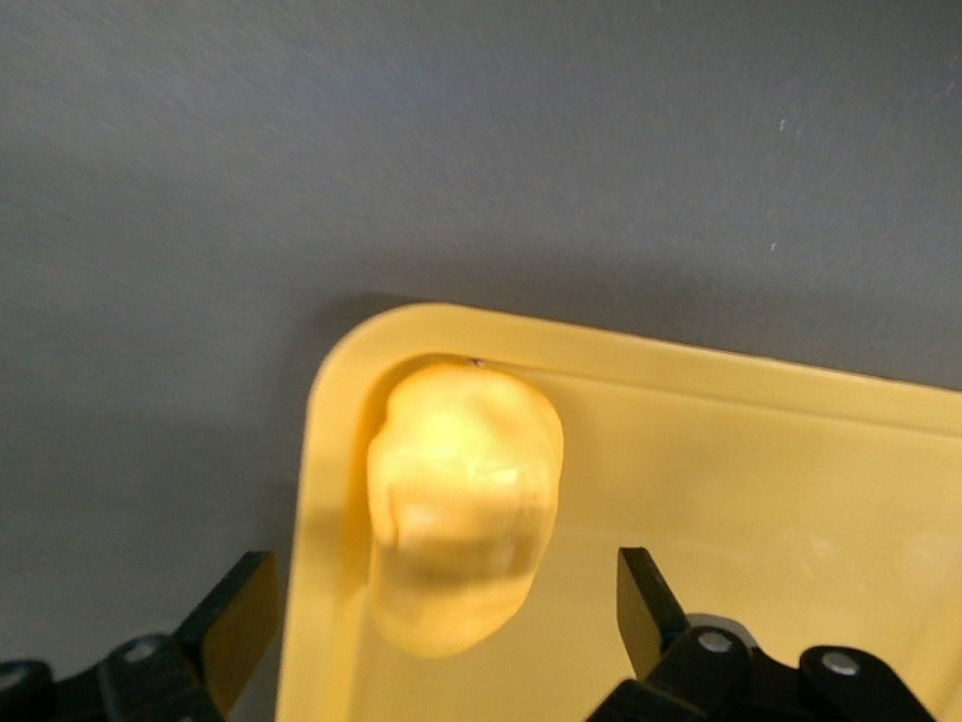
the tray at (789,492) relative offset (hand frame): right by 13 cm, up by 1 cm and forward by 6 cm
